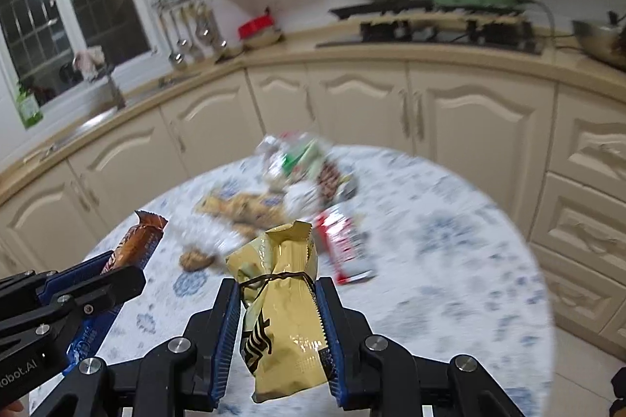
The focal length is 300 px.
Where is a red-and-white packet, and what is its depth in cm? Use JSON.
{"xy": [342, 247], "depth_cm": 26.7}
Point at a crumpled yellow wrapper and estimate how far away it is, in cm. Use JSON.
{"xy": [281, 318], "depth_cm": 9.7}
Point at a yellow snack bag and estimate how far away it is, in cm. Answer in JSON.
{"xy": [242, 208], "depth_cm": 35.4}
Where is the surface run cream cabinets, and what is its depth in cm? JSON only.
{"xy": [468, 117], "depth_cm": 63.1}
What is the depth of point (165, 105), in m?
1.156
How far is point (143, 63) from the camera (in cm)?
156.9
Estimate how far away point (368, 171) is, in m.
0.389
